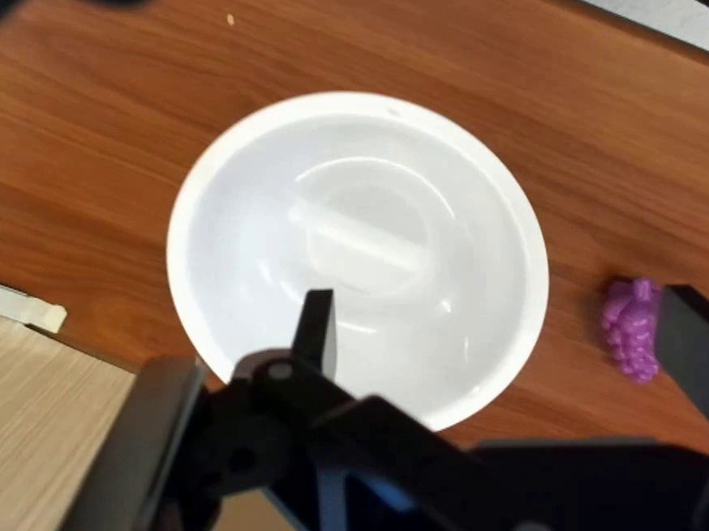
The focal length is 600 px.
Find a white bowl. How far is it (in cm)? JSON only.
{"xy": [379, 191], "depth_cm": 38.2}
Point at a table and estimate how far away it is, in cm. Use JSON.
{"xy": [656, 134], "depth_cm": 35.6}
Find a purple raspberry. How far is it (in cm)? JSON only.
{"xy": [632, 329], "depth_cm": 35.8}
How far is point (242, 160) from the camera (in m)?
0.332
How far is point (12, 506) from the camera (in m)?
0.382
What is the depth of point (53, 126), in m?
0.408
